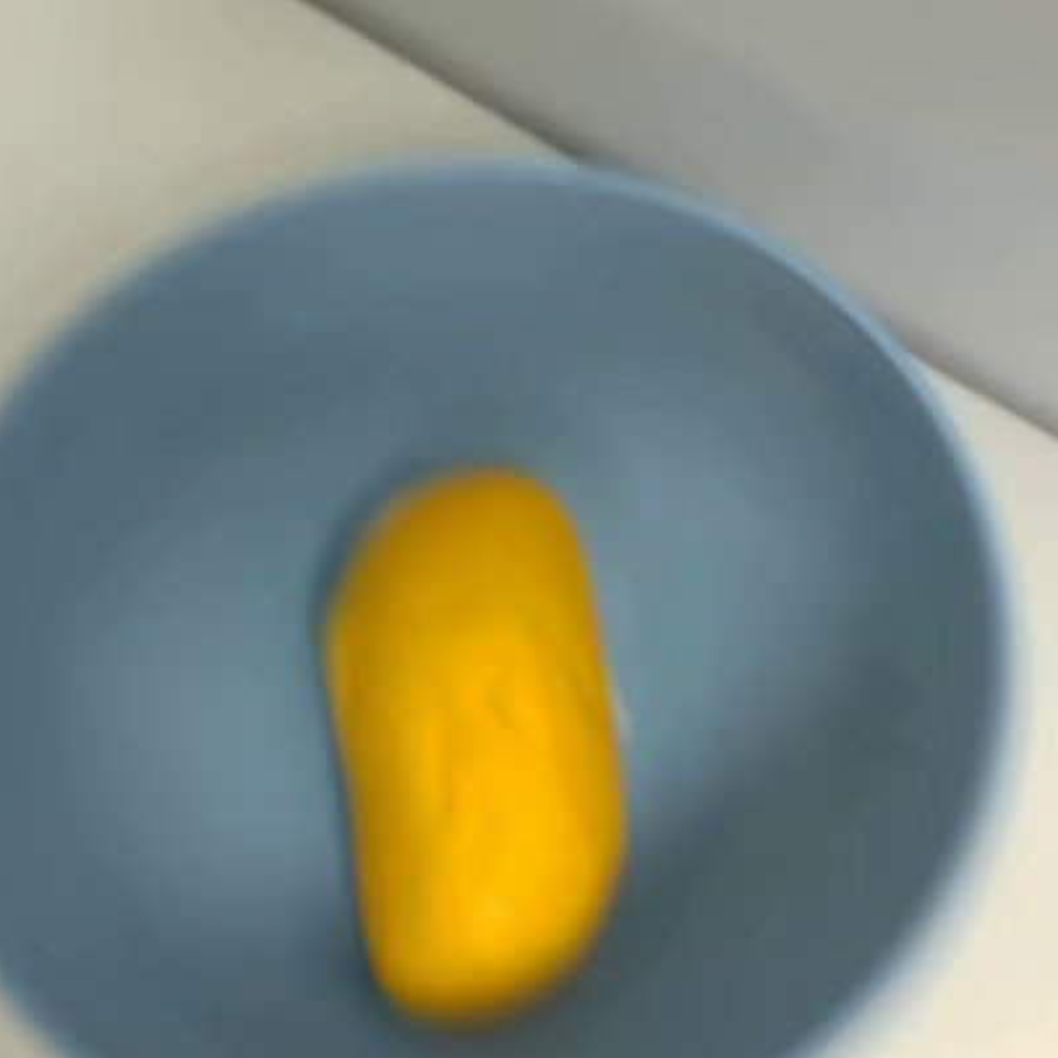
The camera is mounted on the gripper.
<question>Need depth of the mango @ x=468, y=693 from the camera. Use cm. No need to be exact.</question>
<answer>32 cm.</answer>
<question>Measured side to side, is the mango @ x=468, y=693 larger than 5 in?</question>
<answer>Nope.</answer>
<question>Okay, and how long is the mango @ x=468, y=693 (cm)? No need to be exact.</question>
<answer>11 cm.</answer>
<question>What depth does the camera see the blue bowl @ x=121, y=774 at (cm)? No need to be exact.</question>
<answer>33 cm.</answer>
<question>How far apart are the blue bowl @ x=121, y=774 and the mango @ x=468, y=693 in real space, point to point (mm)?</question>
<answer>78 mm.</answer>
